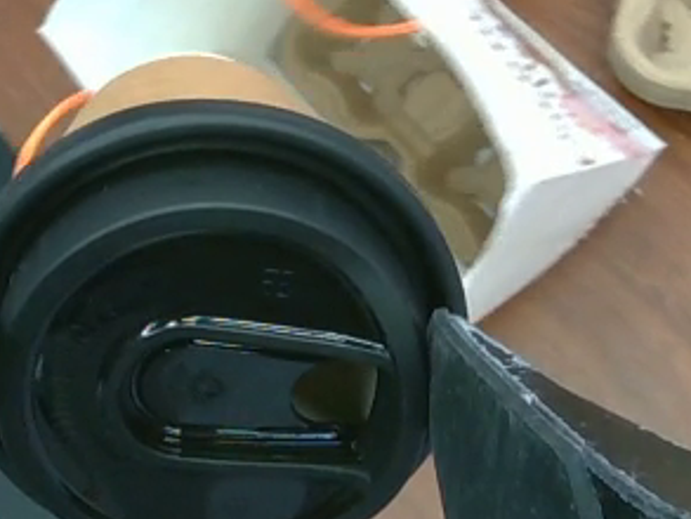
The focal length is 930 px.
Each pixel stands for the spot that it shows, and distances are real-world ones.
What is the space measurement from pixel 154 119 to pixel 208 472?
0.196 feet

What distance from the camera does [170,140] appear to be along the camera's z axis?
0.141 meters

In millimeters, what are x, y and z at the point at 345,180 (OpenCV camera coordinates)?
(0, -13, 149)

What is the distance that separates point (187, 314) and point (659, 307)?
484mm

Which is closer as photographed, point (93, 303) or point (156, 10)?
point (93, 303)

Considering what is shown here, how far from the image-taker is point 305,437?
0.509ft

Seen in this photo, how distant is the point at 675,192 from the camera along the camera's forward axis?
596mm

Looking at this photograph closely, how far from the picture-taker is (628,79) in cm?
56.3

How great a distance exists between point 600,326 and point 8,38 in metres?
0.466

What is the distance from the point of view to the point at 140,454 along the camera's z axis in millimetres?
151

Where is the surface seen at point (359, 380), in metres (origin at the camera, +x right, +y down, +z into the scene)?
(0.002, 0.019, 0.151)

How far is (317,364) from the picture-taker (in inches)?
5.85

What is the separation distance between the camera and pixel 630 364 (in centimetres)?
57.2

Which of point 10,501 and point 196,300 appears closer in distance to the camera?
point 196,300

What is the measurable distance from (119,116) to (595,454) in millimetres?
88

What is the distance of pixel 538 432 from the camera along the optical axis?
95mm

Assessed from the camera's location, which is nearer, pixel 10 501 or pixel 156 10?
pixel 156 10

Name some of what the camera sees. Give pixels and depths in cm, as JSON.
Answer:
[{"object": "glossy black sip lid", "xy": [213, 373], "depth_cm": 14.7}]
